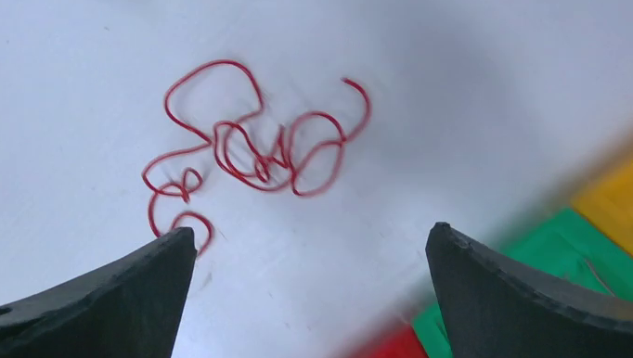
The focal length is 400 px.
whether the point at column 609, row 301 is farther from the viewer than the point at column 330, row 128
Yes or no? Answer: No
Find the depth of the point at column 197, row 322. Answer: 318 millimetres
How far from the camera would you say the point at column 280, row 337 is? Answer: 310 millimetres
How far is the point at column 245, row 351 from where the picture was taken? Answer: 316 millimetres
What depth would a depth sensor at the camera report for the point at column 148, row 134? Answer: 299 millimetres
